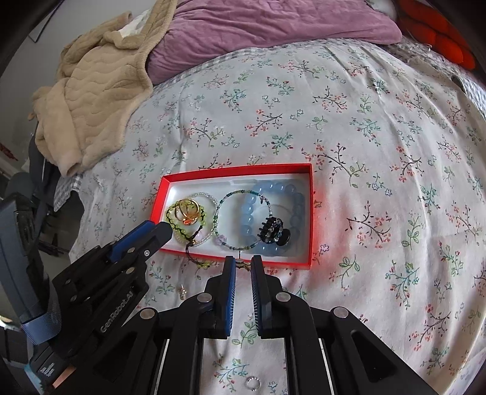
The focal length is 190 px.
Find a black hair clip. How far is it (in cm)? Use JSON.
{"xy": [272, 232], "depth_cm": 15.9}
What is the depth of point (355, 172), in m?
0.193
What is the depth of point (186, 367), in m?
0.041
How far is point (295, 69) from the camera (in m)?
0.251
